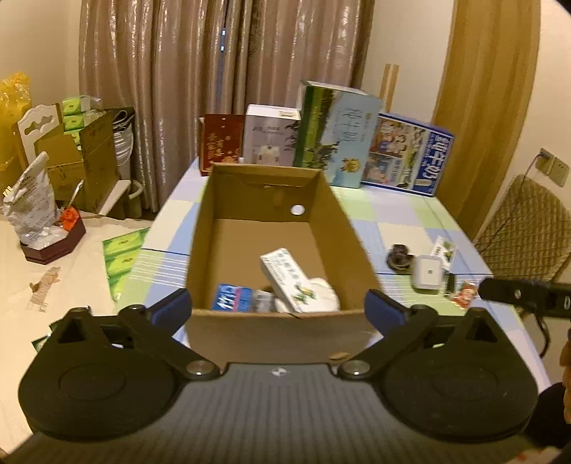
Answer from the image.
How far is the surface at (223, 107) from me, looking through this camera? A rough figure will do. Depth: 141 centimetres.
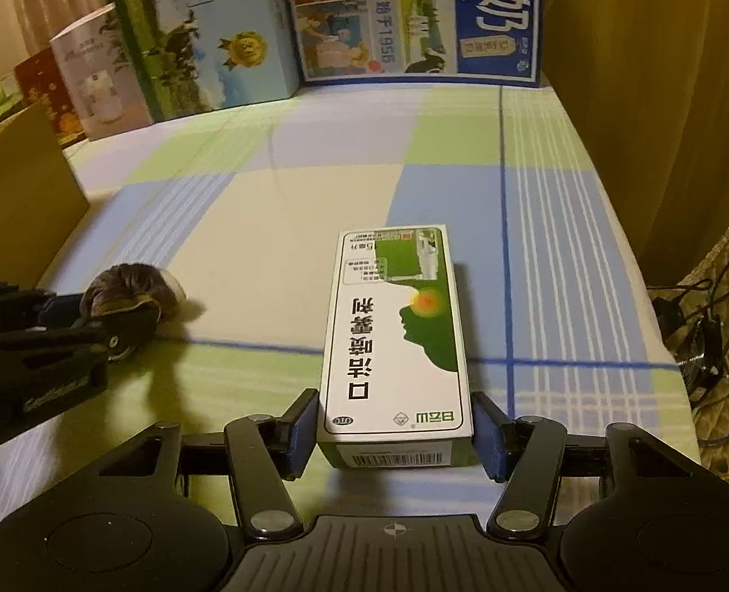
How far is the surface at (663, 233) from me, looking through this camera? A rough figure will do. Depth: 62 centimetres.
